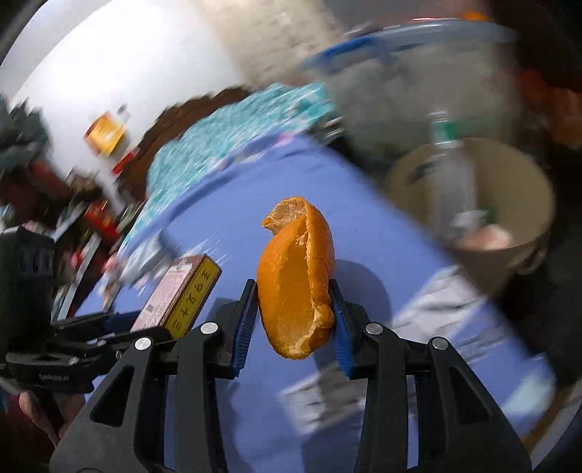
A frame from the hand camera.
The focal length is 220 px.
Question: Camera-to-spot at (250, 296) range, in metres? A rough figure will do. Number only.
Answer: 0.10

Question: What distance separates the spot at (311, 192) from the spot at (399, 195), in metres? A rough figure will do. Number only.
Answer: 0.12

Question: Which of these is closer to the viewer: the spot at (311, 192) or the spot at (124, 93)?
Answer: spot at (311, 192)

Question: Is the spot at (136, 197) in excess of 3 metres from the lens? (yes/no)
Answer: No

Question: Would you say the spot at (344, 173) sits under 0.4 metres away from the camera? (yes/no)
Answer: Yes

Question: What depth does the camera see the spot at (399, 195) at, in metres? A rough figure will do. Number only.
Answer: 0.26

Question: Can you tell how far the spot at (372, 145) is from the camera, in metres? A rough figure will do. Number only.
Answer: 0.46

